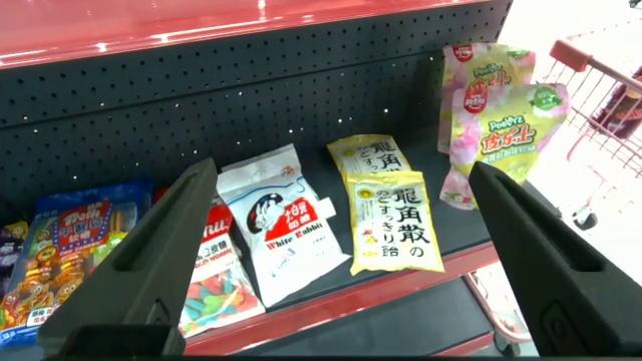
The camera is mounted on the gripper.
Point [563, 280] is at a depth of 80 millimeters.
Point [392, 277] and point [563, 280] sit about 414 millimeters from each other.
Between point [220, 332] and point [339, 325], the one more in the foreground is point [220, 332].
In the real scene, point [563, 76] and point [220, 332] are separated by 675 millimeters, point to point.
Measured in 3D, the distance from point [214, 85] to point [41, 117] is 236 millimeters.
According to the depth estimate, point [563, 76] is 560 millimeters from the camera.
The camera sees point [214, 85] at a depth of 503 millimeters.
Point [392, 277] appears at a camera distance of 477 millimeters.
